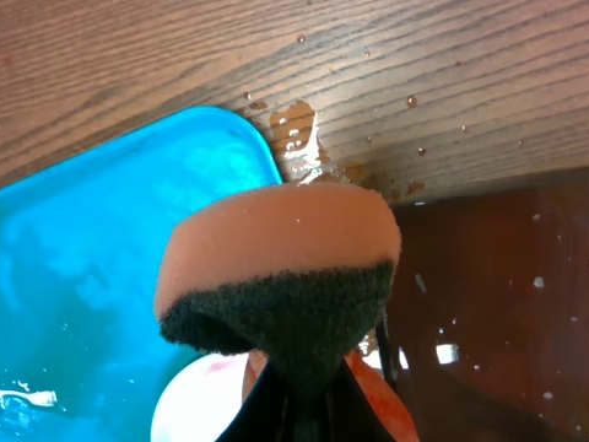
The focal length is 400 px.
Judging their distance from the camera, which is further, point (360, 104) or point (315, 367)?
point (360, 104)

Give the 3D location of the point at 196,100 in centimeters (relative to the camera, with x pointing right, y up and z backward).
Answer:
(-6.8, 8.5, -28.0)

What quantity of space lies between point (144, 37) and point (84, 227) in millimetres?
151

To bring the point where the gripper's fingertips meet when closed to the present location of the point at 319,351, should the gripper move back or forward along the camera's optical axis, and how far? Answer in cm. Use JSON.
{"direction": "back", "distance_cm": 2.2}

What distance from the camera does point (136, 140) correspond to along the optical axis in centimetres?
28.9

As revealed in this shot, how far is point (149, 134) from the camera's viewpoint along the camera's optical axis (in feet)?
0.937

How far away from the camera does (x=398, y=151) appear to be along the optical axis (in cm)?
27.0

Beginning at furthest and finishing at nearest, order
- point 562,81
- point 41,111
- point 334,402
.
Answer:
point 41,111 → point 562,81 → point 334,402

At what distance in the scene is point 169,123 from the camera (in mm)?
280

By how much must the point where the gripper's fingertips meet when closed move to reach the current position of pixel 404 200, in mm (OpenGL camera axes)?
(75, 49, -182)

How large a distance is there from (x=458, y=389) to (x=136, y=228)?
28.0 centimetres

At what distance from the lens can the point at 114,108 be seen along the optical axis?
0.291m

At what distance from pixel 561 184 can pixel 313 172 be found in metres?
0.167

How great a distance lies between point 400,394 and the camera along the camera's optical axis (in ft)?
1.043

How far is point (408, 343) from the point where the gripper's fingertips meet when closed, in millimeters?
234

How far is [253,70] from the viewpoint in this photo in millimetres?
270

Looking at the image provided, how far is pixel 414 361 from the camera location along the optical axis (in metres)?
0.307

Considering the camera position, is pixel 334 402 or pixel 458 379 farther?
pixel 458 379

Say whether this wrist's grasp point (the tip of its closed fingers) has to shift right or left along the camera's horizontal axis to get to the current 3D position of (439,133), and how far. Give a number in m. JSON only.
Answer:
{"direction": "right", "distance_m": 0.095}

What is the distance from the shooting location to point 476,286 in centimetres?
28.5

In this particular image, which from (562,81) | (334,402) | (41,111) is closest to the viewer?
(334,402)

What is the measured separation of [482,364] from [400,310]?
3.02 inches

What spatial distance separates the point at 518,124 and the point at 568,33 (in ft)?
0.195

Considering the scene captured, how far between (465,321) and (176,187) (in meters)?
0.237

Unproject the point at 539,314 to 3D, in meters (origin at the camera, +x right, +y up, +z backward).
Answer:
(0.178, -0.068, -0.283)

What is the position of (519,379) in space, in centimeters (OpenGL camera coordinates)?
(17.3, -12.2, -29.8)
